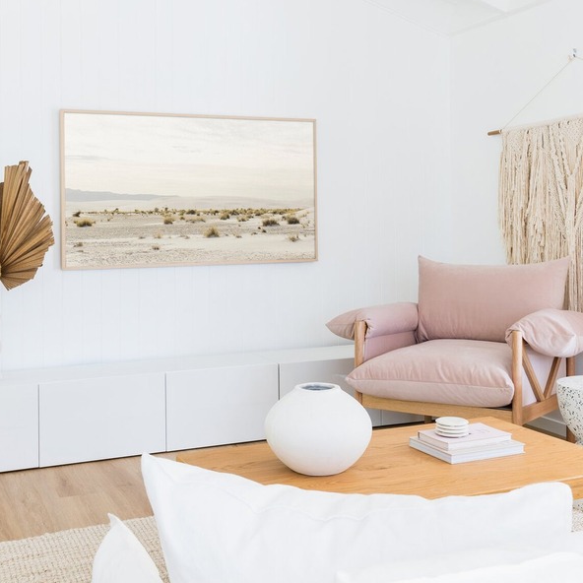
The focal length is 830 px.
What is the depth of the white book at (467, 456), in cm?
241.6
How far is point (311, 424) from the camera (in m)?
2.156
